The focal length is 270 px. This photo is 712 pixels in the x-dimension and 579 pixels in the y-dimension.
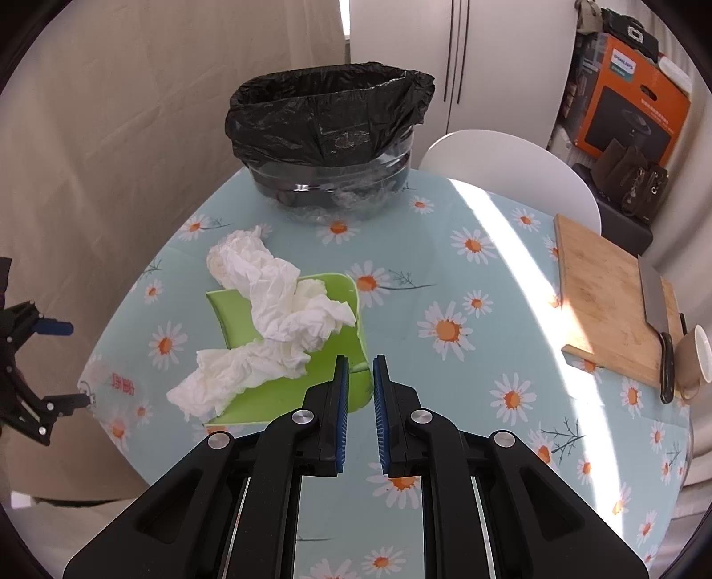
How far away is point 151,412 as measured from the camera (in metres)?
0.231

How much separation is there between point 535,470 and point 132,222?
712 millimetres

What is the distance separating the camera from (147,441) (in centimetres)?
21.1

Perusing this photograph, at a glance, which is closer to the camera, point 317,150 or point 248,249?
point 248,249

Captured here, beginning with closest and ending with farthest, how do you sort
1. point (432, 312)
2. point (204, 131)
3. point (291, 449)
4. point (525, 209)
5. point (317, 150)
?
point (291, 449)
point (317, 150)
point (432, 312)
point (525, 209)
point (204, 131)

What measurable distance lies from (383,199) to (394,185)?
2.4cm

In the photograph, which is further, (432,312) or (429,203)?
(429,203)

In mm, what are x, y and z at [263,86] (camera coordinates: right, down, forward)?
(-136, -313, 303)

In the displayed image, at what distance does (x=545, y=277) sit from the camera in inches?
12.16

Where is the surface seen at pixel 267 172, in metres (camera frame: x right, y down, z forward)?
(-0.102, -0.143, 0.283)

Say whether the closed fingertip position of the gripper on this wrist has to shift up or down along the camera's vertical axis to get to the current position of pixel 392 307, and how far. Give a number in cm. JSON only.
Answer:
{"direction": "up", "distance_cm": 2.4}

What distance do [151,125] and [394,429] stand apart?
0.692 metres

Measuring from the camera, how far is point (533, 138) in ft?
3.001

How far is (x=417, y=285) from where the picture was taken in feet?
1.016

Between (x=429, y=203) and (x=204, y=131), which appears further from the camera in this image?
(x=204, y=131)

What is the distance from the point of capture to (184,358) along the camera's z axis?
0.881 feet

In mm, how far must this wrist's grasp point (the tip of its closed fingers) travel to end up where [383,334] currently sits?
153

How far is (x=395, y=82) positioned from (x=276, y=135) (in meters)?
0.129

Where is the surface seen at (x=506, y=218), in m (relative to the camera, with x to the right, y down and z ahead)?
(0.237, -0.121, 0.370)

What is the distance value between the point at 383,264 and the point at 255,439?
278mm

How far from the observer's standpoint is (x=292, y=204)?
0.344m

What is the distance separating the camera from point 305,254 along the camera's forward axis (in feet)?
1.117

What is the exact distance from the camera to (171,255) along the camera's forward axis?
35.9cm

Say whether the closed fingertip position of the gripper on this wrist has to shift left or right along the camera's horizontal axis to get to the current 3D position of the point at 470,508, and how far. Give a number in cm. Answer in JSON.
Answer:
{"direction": "right", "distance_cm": 2.3}

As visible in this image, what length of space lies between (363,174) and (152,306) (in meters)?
0.331

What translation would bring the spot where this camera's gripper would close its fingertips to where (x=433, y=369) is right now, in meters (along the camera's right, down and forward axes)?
(0.076, 0.036, 0.127)

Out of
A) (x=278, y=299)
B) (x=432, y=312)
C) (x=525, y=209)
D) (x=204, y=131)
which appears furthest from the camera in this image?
(x=204, y=131)
